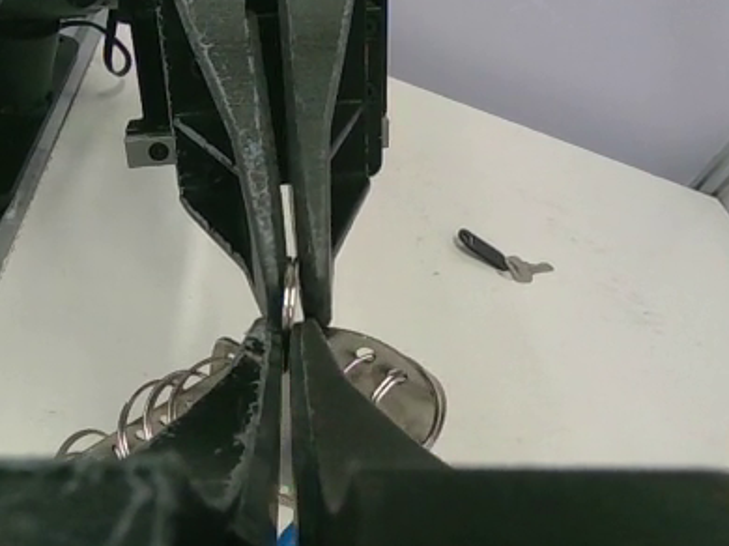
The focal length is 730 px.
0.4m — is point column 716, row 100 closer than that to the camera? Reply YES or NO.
NO
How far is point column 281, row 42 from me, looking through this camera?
about 166mm
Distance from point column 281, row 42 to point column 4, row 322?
about 243mm
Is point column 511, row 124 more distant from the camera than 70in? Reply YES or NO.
NO
